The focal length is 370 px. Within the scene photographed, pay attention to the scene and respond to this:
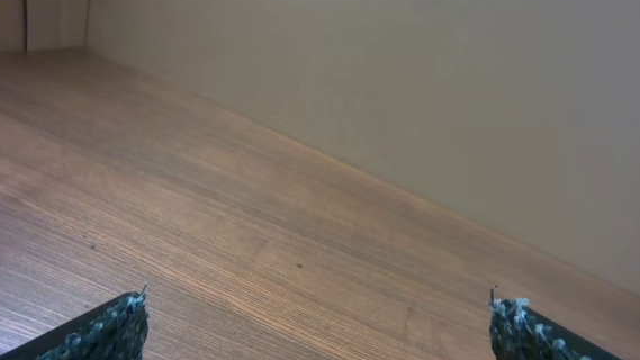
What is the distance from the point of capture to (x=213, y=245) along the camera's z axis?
350mm

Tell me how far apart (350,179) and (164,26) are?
405mm

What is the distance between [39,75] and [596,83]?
776 mm

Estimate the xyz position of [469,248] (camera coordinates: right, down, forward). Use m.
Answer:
(0.223, 0.101, 0.537)

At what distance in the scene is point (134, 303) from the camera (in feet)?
0.296

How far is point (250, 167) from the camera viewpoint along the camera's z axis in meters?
0.502

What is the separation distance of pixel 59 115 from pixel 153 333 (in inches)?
12.85

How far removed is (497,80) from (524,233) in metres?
0.269

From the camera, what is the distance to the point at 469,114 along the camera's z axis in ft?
1.858

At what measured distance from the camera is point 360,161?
25.04 inches

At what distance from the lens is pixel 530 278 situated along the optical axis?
527 millimetres

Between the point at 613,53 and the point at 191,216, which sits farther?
the point at 613,53

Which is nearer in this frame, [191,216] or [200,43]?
[191,216]

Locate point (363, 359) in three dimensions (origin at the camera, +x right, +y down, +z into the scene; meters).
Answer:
(0.037, 0.151, 0.302)

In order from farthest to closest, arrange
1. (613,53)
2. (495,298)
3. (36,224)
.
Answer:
1. (613,53)
2. (495,298)
3. (36,224)

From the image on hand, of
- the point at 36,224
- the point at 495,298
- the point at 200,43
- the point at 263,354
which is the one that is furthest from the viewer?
the point at 200,43

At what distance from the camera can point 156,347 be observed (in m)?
0.249

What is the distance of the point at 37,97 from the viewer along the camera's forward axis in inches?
17.92

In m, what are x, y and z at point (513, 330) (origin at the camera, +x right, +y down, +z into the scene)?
(0.047, 0.037, 0.087)

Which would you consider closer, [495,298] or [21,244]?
[21,244]

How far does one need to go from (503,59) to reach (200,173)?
452 millimetres

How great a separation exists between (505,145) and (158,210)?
1.664 ft

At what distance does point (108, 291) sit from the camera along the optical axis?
27.0 cm
